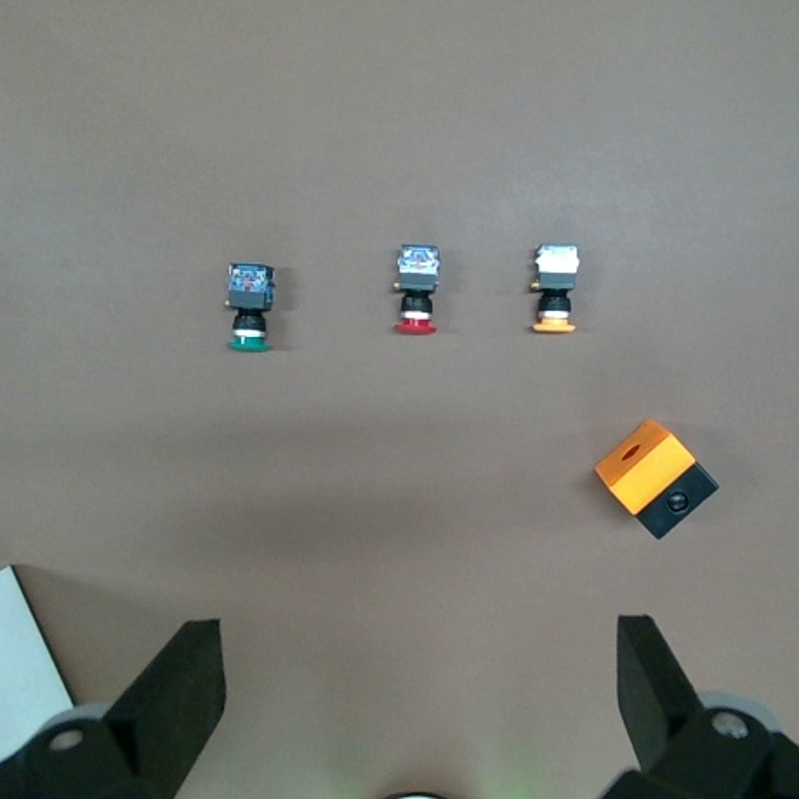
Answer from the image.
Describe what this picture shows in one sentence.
Seen from above between two dark gripper fingers, a plain greyish surface holds a row of small push-button switches and a yellow-orange and black box, with part of a pale object at the left edge.
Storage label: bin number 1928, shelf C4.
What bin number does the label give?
The label gives bin number 1928.
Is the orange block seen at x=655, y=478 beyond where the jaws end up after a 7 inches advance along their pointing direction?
yes
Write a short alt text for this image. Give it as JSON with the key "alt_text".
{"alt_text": "Overhead view of push-button switches and a two-tone box on a plain surface, with gripper fingers at the bottom"}
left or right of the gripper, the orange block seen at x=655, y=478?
right
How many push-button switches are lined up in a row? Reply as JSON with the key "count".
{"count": 3}
